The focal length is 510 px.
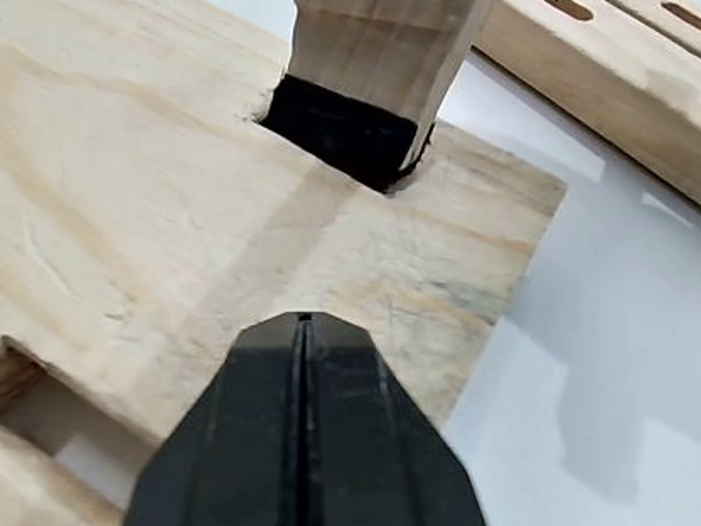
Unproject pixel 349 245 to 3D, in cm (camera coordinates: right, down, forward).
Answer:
(0.0, -0.4, 10.9)

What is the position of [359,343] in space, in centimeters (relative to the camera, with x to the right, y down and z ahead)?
(0.2, 1.4, 8.6)

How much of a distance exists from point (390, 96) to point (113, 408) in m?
0.090

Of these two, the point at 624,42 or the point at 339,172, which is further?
the point at 624,42

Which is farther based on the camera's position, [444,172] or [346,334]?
[444,172]

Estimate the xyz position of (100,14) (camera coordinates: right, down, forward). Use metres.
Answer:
(-0.069, -0.068, 0.139)

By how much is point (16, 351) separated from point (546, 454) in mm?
108

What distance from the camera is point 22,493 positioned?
71 mm

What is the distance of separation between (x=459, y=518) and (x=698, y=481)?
0.280ft

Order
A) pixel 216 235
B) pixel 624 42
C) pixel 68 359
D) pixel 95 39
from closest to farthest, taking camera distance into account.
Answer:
1. pixel 68 359
2. pixel 216 235
3. pixel 95 39
4. pixel 624 42

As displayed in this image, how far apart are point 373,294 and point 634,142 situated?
115 millimetres

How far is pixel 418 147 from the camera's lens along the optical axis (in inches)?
4.86

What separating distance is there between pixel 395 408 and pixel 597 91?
0.482 ft

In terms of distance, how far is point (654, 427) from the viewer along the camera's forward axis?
0.394 ft

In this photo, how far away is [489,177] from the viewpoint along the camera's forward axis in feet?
0.420

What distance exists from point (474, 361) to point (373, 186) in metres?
0.047

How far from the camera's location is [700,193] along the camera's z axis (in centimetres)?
16.4

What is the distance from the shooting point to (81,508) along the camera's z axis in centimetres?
7.2

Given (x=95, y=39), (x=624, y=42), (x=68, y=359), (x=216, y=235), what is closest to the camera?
(x=68, y=359)

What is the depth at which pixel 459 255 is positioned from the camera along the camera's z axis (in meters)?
0.113

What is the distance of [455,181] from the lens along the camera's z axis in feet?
0.412

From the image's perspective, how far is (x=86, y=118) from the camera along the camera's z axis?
0.116m

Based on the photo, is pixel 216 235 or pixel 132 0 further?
pixel 132 0
